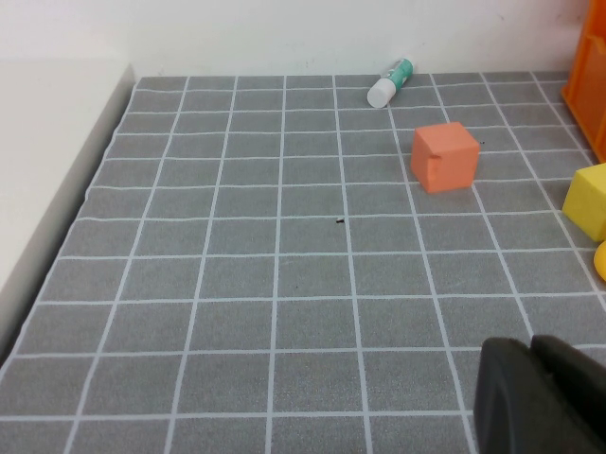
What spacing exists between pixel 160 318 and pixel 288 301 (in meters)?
0.078

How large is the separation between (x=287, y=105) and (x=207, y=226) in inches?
7.20

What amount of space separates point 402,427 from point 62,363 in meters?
0.189

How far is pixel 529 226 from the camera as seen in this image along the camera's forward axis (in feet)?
1.322

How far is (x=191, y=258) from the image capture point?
38.4 cm

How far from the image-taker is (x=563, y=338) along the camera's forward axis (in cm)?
32.9

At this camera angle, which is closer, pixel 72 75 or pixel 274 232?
pixel 274 232

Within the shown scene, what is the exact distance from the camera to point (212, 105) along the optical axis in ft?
1.784

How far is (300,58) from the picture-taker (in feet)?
1.889

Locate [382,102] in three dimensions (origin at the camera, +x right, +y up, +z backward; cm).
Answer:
(7.6, 12.2, -52.7)

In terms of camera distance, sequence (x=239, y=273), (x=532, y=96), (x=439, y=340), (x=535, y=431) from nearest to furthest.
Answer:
(x=535, y=431) < (x=439, y=340) < (x=239, y=273) < (x=532, y=96)

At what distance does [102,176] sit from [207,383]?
224mm

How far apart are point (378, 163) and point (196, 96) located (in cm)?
20.3

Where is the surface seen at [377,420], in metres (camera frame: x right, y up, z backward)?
(0.039, -0.094, -0.291)

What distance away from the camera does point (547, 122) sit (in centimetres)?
50.3

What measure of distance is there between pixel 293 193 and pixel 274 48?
204 mm

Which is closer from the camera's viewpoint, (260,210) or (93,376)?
(93,376)

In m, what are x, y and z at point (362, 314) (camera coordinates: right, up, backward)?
(0.038, -0.048, -0.344)

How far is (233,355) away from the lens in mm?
323

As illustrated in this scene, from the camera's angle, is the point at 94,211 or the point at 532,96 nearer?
the point at 94,211

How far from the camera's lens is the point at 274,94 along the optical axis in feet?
1.824

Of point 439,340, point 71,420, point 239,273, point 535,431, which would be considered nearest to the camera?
point 535,431

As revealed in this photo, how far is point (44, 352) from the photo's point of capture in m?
0.328
